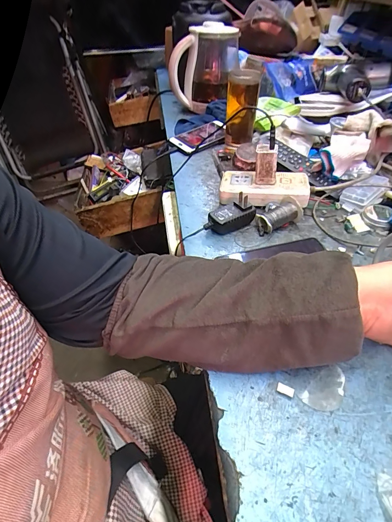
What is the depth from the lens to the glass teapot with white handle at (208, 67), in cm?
78.3
